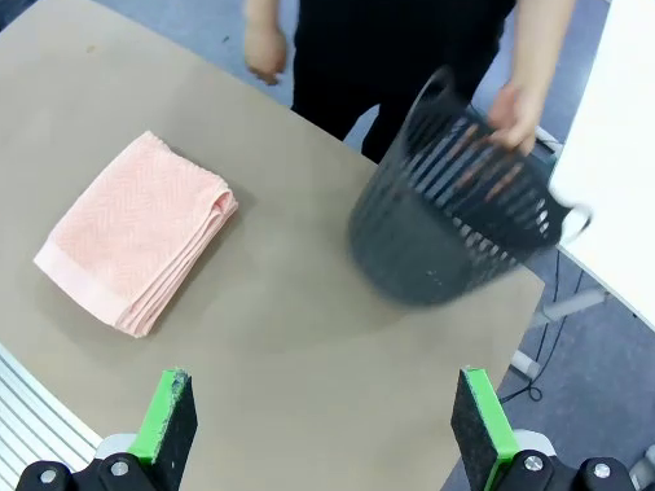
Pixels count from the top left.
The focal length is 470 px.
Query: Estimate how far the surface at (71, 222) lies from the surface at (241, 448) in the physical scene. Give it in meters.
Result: 0.401
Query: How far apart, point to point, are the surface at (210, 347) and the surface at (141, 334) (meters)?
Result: 0.100
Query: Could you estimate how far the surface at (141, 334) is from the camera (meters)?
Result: 0.614
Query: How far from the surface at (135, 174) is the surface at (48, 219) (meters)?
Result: 0.179
